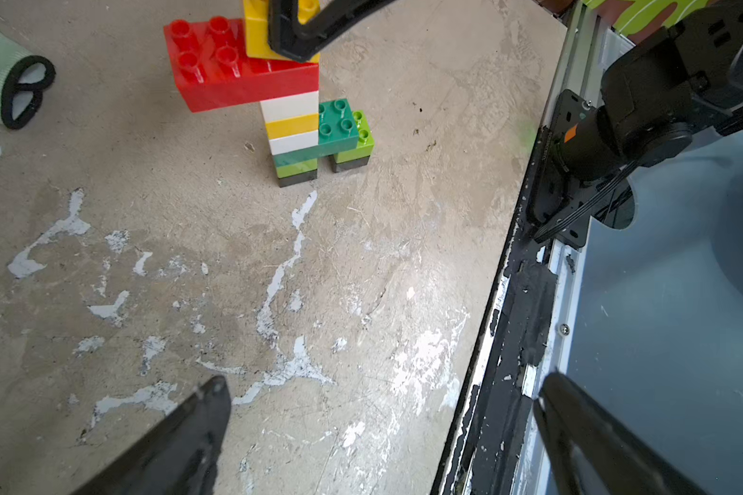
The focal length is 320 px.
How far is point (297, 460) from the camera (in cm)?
21.8
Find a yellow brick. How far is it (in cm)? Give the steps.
Position in the image: (288, 126)
Endpoints: (266, 131), (318, 121)
Apparent size = √((318 - 266)² + (131 - 121)²) = 53 px
True size ≈ 3.1 cm
Depth = focal length × true size / apparent size = 320 × 3.1 / 53 = 18.7 cm
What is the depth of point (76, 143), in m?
0.23
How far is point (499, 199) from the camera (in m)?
0.34
